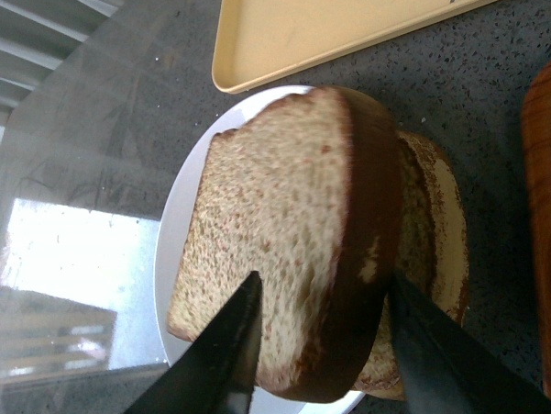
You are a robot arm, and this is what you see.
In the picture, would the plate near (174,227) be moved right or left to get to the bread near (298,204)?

right

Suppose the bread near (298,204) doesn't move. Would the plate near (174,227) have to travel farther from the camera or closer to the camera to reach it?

closer

